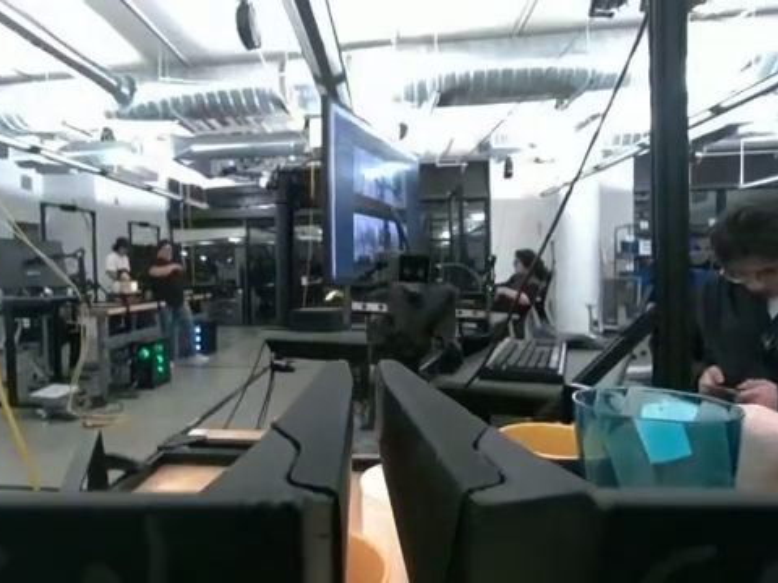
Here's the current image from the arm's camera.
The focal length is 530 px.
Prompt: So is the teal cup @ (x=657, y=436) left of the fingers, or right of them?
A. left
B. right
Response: B

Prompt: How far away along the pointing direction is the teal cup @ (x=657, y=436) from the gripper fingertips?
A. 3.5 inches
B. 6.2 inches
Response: B

